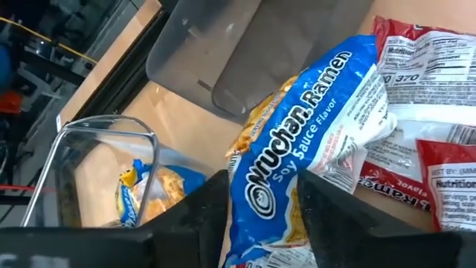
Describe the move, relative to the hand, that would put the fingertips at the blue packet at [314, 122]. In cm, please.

right by 2.5 / up by 2.3 / forward by 1.2

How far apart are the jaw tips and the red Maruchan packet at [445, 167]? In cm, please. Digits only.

9.4

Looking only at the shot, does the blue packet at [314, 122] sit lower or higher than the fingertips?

higher

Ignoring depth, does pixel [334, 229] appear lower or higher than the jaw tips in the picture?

lower

